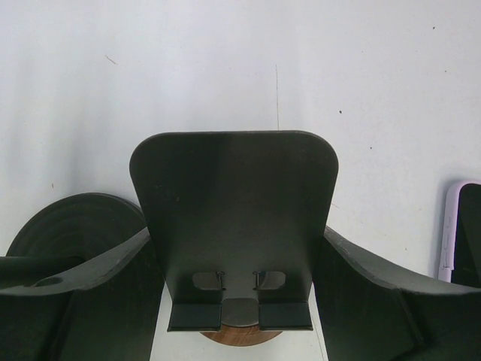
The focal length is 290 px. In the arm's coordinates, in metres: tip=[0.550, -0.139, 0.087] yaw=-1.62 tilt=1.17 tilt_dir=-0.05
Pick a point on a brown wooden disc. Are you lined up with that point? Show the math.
Brown wooden disc: pixel (231, 336)
Where the gripper would land, going straight down: (239, 217)
Error right in the image: about -0.008 m
Error up in the image: about -0.066 m
Image right, in the arm's axes = (cos(yaw), sin(yaw)) = (cos(-1.62), sin(-1.62)) = (-0.049, -0.999)
Image up, in the arm's axes = (-sin(yaw), cos(yaw)) = (0.999, -0.049)
Move = error right * image right + error up * image up = -0.008 * (-0.049, -0.999) + (-0.066) * (0.999, -0.049) = (-0.066, 0.011) m
New position = tip + move = (0.550, -0.139) + (-0.066, 0.011) = (0.484, -0.128) m
Length of the move = sqrt((-0.066)^2 + 0.011^2) = 0.067 m
Lined up (within 0.02 m)? 0.067 >= 0.02, so no
